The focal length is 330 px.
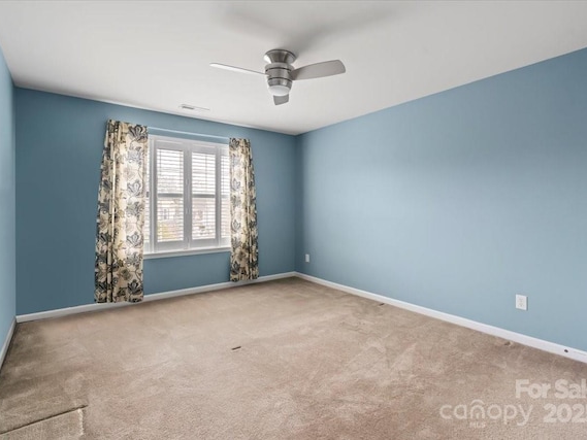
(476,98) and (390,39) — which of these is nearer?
(390,39)

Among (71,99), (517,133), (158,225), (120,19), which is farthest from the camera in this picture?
(158,225)

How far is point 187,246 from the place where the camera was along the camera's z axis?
470cm

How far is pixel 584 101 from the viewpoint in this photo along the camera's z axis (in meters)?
2.68

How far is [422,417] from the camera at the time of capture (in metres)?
1.97

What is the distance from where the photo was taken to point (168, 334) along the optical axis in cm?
325

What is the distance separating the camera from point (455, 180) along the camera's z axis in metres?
3.58

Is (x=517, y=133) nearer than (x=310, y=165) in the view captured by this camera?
Yes

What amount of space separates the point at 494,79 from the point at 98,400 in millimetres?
4225

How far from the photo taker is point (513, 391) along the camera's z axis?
88.9 inches

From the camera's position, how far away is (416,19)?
2246 mm

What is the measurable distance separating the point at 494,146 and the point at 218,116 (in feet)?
11.3

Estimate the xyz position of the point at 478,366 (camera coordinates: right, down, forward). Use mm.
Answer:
(1446, 1148, 2591)

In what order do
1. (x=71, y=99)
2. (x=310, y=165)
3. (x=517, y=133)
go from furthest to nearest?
(x=310, y=165) > (x=71, y=99) > (x=517, y=133)

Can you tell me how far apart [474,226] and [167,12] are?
330cm

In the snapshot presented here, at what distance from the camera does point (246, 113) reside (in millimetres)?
4520

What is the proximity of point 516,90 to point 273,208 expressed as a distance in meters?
3.63

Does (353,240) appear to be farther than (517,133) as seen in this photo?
Yes

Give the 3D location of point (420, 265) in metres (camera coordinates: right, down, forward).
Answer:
(1.50, 0.54, 3.92)

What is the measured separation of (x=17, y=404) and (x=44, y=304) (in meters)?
1.89

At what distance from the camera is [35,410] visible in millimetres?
2021

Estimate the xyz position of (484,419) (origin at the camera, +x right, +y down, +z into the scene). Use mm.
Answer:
(1133, 1189, 1965)

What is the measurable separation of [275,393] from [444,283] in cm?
236
